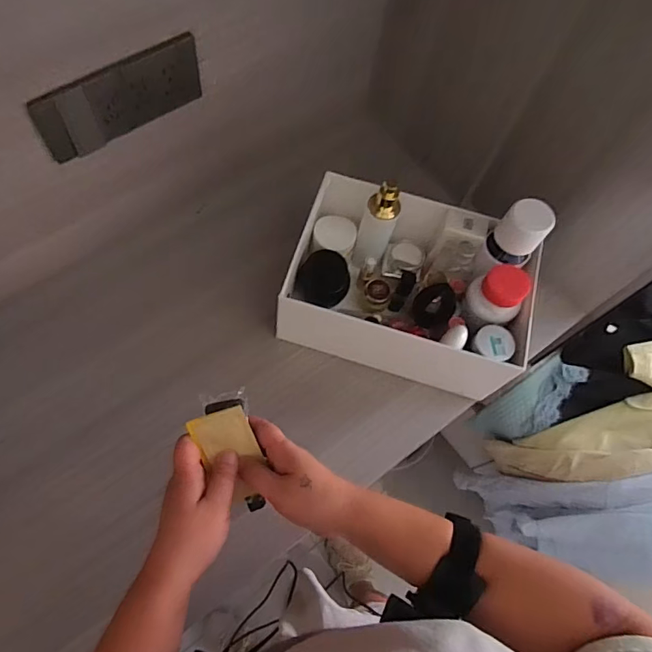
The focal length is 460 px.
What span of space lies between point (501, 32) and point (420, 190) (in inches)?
9.84

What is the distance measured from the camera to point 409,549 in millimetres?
363

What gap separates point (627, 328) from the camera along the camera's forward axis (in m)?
0.888

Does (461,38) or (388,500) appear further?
(461,38)

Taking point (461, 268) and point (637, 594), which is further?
point (637, 594)

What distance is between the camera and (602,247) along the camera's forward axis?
664 millimetres

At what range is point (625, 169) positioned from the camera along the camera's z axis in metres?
0.605

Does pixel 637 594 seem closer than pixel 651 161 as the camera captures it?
No

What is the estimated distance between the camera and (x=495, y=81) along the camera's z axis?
2.098 feet

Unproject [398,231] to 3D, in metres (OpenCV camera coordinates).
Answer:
(0.093, -0.125, 0.656)

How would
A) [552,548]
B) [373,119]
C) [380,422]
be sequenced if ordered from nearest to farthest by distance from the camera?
[380,422], [373,119], [552,548]

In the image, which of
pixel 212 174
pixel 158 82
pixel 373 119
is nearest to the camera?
pixel 158 82

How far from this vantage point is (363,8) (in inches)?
27.72

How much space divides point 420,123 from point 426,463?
98.0 cm

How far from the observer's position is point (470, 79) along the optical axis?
65.9 centimetres

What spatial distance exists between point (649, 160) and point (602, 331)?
0.403 metres

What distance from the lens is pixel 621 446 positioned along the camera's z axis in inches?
34.61

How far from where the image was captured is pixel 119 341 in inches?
24.21

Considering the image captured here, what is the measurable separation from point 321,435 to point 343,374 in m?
0.089

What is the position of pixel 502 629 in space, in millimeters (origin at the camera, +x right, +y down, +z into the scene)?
(130, 227, 336)

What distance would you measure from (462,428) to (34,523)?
110.3 centimetres

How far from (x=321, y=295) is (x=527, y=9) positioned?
1.251 feet

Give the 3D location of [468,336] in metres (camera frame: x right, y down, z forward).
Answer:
(0.165, 0.016, 0.566)
